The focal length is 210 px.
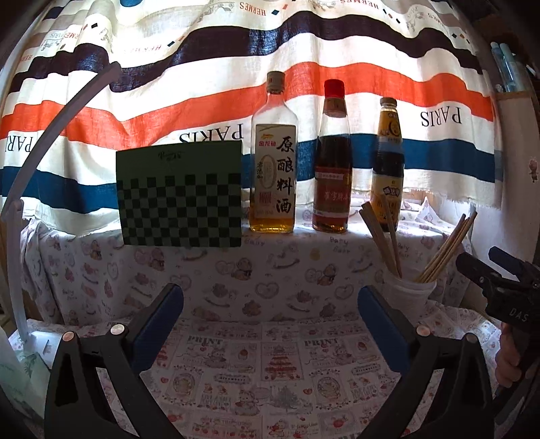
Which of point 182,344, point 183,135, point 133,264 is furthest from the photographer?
point 183,135

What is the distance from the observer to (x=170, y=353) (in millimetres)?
226

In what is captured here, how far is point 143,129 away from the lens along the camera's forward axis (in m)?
0.27

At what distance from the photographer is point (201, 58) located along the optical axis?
0.23 meters

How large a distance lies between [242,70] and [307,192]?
9.98 inches

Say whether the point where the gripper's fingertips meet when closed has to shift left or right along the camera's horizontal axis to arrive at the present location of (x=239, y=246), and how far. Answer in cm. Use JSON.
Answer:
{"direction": "left", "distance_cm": 4.0}

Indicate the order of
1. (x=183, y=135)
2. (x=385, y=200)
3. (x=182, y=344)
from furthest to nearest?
(x=183, y=135)
(x=385, y=200)
(x=182, y=344)

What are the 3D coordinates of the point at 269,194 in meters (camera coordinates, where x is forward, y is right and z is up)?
(0.296, 0.002, 0.045)

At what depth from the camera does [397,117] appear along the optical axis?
0.891 feet

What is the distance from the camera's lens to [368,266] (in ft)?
1.03

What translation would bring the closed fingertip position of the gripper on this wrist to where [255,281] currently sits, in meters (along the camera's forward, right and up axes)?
(0.169, -0.019, -0.048)

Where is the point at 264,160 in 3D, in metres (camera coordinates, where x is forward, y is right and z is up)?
(0.282, -0.007, 0.091)

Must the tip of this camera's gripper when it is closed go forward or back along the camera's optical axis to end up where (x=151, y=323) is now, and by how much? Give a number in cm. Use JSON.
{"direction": "back", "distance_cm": 6.1}

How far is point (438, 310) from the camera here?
0.920 ft

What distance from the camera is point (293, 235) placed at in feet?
1.00

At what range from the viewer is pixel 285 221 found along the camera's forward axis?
0.31 m

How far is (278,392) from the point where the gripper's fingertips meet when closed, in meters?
0.17

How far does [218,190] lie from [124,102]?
25.0 cm

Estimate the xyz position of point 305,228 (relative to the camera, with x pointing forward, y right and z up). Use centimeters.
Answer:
(34.1, 6.1, -0.4)

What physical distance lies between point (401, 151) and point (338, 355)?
0.33 metres

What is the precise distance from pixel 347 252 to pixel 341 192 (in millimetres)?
92

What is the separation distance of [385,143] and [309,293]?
279 millimetres

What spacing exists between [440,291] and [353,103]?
0.43 meters

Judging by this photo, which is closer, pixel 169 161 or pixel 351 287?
pixel 169 161

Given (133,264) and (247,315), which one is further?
(247,315)

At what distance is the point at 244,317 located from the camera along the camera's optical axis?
1.031 feet

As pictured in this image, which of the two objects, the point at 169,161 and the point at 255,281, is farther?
the point at 255,281
